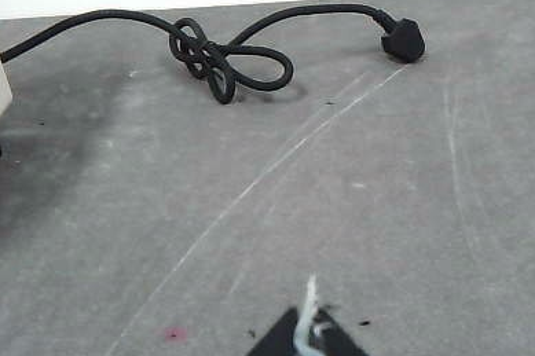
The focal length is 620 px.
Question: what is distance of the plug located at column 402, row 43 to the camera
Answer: That's 53.5 cm.

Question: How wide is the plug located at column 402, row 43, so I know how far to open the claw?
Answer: I'd estimate 3.4 cm.

